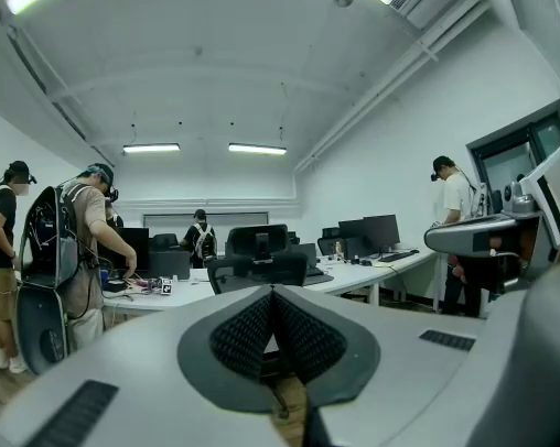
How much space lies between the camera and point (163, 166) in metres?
3.622

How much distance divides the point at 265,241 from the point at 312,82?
9.275 ft

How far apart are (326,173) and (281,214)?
5.789 ft

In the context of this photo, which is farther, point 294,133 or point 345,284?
point 294,133

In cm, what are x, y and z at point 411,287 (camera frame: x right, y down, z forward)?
(180.7, 92.8, 194.6)

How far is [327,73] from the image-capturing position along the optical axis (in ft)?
6.517

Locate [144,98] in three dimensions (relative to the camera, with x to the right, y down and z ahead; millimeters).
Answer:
(-2349, -2121, 1885)

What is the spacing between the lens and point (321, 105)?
270.9 cm

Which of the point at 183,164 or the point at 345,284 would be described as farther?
the point at 183,164

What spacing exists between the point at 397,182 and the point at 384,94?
1.306 metres

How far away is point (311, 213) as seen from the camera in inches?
174.52

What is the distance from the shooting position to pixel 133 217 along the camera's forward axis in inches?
137.95

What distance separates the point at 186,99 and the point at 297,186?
11.398ft

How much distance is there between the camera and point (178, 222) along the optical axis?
3980 mm

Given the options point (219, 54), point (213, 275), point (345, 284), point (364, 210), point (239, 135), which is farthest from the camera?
point (239, 135)

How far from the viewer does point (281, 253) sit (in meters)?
0.836

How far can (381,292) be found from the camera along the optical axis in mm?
2555

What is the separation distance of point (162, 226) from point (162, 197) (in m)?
0.773

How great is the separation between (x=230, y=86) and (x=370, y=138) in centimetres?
253.0

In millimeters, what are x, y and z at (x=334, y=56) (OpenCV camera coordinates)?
(846, -2398, 1678)

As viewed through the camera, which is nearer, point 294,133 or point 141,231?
point 141,231

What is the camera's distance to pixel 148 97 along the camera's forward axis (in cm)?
189.3

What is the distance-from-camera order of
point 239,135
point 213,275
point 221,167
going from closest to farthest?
1. point 213,275
2. point 239,135
3. point 221,167
